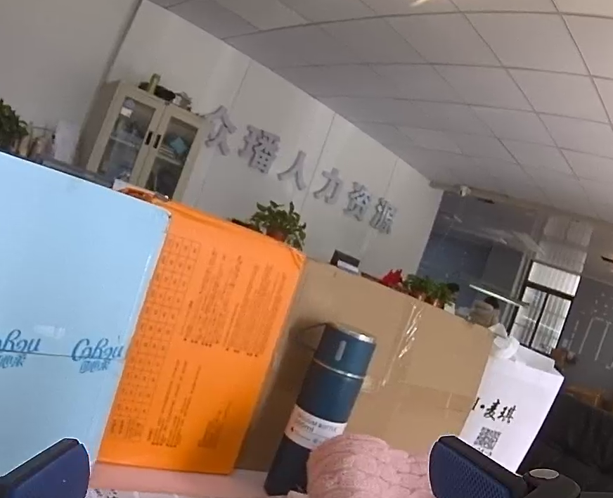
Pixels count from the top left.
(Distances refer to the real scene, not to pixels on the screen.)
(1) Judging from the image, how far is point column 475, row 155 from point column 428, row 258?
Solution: ~2.1 metres
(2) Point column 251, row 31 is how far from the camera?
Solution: ~4.0 metres
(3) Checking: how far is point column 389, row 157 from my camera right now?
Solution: ~6.0 metres
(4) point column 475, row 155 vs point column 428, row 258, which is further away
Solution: point column 428, row 258
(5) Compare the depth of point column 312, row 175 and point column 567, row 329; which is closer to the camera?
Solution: point column 312, row 175
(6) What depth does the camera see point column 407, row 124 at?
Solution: ~5.0 metres
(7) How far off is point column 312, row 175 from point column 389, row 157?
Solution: ~1.2 metres
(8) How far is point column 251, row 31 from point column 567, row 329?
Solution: ~5.2 metres
